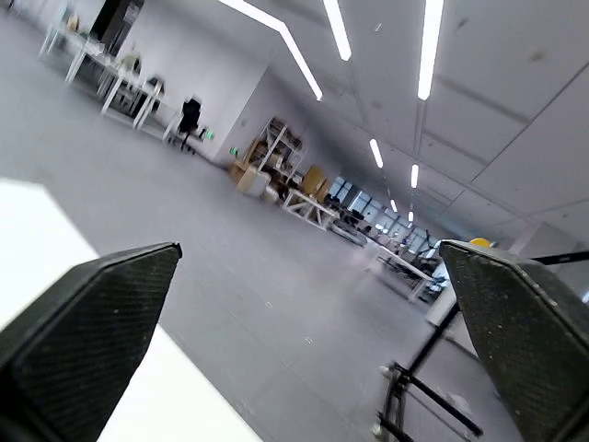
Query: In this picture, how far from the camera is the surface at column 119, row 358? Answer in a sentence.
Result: From where the picture was taken, the surface at column 119, row 358 is about 7.0 centimetres away.
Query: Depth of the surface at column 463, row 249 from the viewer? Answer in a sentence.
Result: In camera coordinates, the surface at column 463, row 249 has a depth of 8.8 centimetres.
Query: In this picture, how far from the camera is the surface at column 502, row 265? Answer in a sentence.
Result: Looking through the camera, the surface at column 502, row 265 is about 6.6 centimetres away.
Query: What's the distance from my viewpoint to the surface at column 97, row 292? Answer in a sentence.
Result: The range from the camera to the surface at column 97, row 292 is 6.1 centimetres.
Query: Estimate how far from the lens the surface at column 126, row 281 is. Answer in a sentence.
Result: The distance between the lens and the surface at column 126, row 281 is 7.1 centimetres.
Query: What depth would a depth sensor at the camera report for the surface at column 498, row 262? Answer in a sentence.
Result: In this image, the depth of the surface at column 498, row 262 is roughly 6.8 centimetres.
